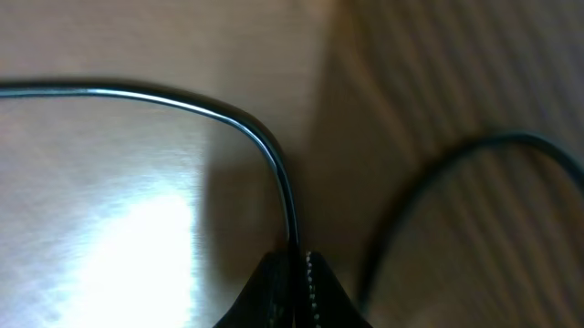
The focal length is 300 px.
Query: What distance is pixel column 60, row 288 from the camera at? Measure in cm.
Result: roughly 9.2 cm
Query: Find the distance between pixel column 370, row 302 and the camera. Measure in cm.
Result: roughly 10.5 cm
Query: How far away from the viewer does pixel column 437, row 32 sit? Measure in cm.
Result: roughly 9.4 cm
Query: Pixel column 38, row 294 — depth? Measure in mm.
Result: roughly 92 mm
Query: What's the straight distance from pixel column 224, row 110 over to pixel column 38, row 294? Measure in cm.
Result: roughly 8.2 cm
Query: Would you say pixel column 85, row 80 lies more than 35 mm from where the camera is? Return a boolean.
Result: true
